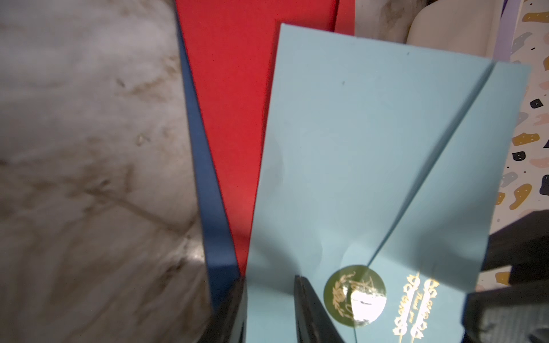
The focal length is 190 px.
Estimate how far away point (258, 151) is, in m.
0.087
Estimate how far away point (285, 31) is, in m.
0.084
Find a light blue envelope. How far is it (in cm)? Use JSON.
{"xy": [391, 122], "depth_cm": 8.6}
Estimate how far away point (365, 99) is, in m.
0.086
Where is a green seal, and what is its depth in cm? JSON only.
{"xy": [355, 293], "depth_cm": 9.4}
